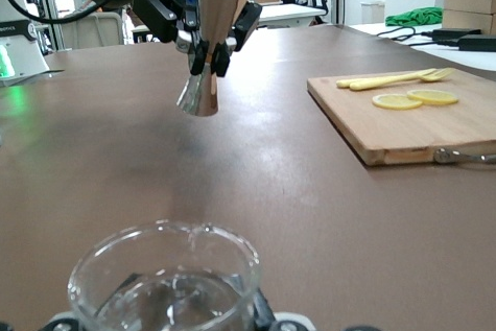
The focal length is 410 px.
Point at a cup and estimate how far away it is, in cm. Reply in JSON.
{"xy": [165, 296], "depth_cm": 13.6}
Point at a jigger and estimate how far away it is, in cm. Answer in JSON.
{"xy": [213, 41], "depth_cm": 34.4}
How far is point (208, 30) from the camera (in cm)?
33.9
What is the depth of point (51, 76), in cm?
107.6
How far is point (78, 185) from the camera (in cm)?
39.6
